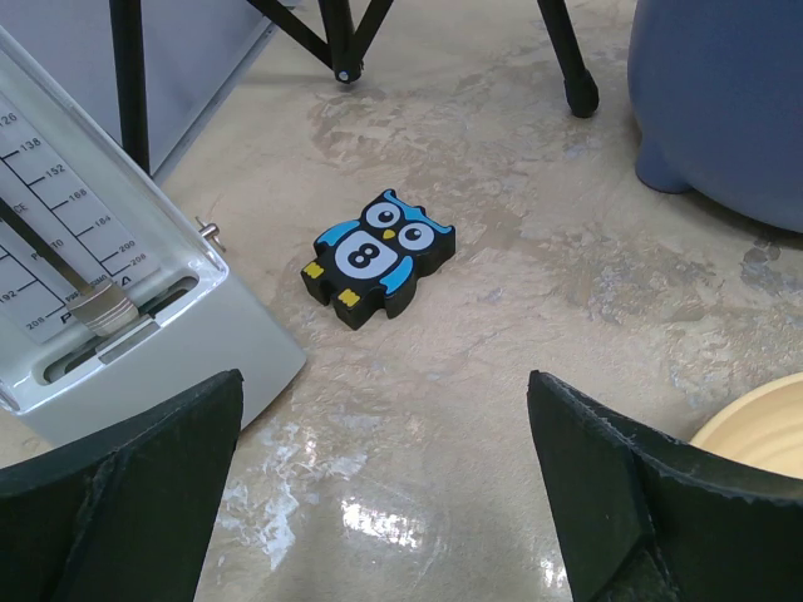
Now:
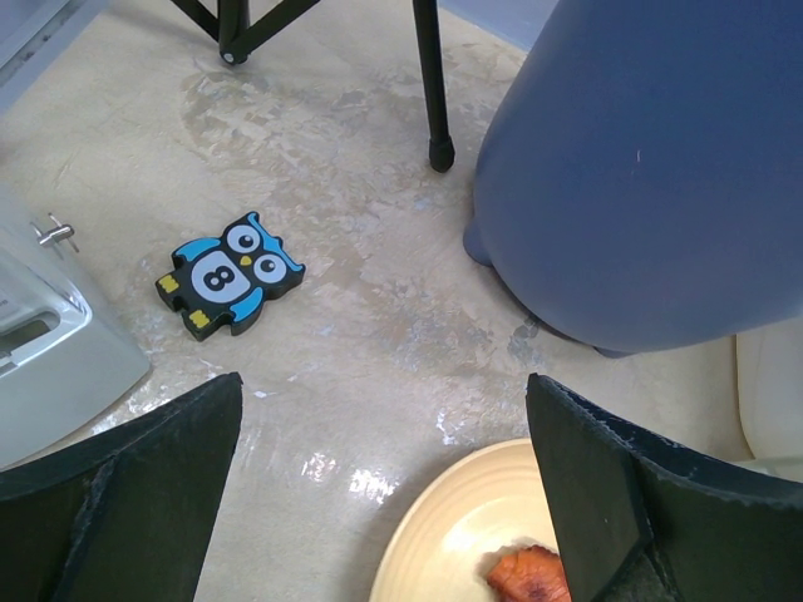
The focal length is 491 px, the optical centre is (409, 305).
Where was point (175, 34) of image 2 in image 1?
[296, 81]
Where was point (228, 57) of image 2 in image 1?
[343, 75]
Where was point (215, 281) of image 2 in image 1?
[360, 259]
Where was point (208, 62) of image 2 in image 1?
[328, 92]
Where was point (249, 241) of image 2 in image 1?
[388, 216]
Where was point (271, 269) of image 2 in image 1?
[417, 236]
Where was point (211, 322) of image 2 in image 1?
[362, 299]
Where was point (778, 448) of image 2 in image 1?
out of view
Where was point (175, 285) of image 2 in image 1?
[320, 270]
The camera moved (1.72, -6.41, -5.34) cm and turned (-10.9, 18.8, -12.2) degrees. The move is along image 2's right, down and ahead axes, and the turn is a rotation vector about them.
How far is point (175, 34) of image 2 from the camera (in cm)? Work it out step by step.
Match in image 1: (296, 81)
Lens distortion: small
Corrected for the turn = (296, 81) rotated by (10.9, -18.8, 12.2) degrees = (157, -132)
Disparity in y = -132 - 34 = -166 px
Pixels from centre = -132 - 305 = -437 px
Depth = (focal length * move down - pixels from centre * move ahead) / disparity = (491 * (-6.41) - (-437) * (-5.34)) / (-166) = (-3147.31 - 2333.58) / (-166) = -5480.89 / (-166) = 33.0 cm
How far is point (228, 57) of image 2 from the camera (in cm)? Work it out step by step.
Match in image 1: (343, 75)
Lens distortion: small
Corrected for the turn = (343, 75) rotated by (10.9, -18.8, 12.2) degrees = (221, -113)
Disparity in y = -113 - 57 = -170 px
Pixels from centre = -113 - 305 = -418 px
Depth = (focal length * move down - pixels from centre * move ahead) / disparity = (491 * (-6.41) - (-418) * (-5.34)) / (-170) = (-3147.31 - 2232.12) / (-170) = -5379.43 / (-170) = 31.6 cm
